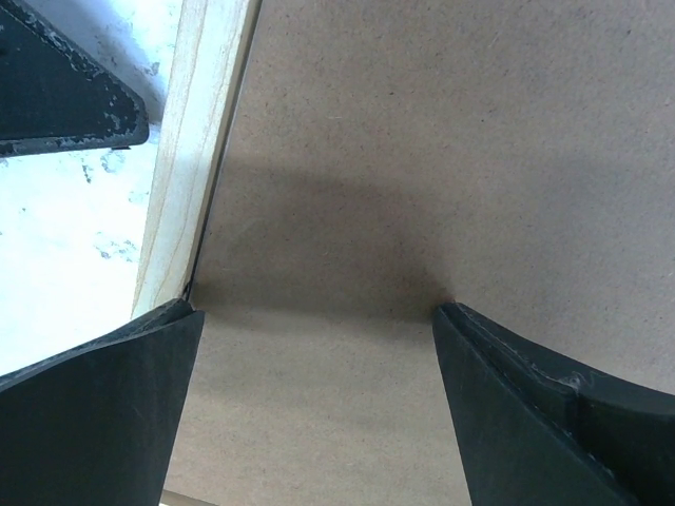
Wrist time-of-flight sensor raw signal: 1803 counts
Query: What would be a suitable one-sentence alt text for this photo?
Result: Two dark gripper fingers are open above a plain brown board edged with a pale wooden strip.
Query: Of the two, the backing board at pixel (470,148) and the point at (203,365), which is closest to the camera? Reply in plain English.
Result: Measured from the camera, the closer of the backing board at pixel (470,148) and the point at (203,365) is the backing board at pixel (470,148).
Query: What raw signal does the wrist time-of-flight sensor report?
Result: The wrist time-of-flight sensor reports 1803 counts.
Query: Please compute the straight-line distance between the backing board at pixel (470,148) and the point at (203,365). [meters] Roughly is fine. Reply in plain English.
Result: From the backing board at pixel (470,148) to the point at (203,365) it is 0.12 m.
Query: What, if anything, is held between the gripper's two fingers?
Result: Nothing
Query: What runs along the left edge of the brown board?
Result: A pale wooden strip
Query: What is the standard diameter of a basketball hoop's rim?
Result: 18 inches (about 46 cm)
